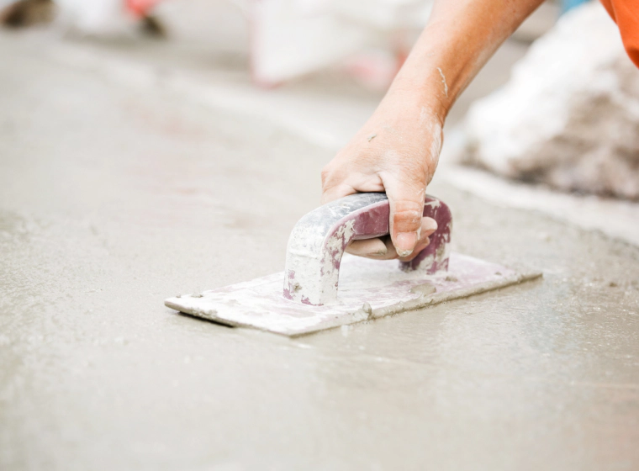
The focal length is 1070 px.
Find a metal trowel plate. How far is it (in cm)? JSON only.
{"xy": [354, 296], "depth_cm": 68.5}
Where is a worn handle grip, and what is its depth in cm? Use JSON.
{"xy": [345, 228], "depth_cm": 65.0}
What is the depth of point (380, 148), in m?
0.679
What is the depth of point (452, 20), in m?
0.722
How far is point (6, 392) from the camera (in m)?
0.551
